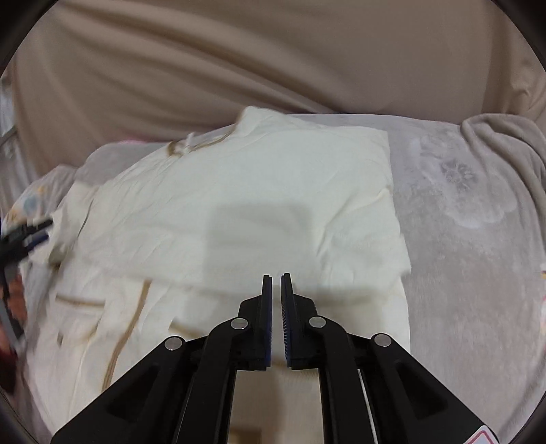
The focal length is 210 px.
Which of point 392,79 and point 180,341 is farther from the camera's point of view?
point 392,79

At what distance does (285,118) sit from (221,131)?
0.162 metres

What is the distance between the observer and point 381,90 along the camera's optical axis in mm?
275

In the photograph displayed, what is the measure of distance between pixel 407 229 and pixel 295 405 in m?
0.198

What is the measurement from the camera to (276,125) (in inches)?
10.69

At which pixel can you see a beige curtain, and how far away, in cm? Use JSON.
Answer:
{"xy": [239, 61], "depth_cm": 26.6}

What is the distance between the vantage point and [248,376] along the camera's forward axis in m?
0.135

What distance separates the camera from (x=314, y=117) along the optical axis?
1.081ft

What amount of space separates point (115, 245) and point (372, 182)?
37.6 centimetres

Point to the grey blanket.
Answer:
[460, 239]

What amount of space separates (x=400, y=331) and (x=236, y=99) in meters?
0.414

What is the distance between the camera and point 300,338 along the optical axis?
2.94 inches

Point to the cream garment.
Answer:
(239, 212)

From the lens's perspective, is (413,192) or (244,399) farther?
(413,192)

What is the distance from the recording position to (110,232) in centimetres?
29.4

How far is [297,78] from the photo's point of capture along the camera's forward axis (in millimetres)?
287

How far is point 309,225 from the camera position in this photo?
19.0 cm

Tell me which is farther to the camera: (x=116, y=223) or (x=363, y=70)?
(x=116, y=223)

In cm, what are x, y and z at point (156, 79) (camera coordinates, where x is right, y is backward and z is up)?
(-22.7, -28.1, 28.8)

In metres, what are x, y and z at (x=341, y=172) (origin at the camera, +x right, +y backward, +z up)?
(0.069, -0.205, 0.057)
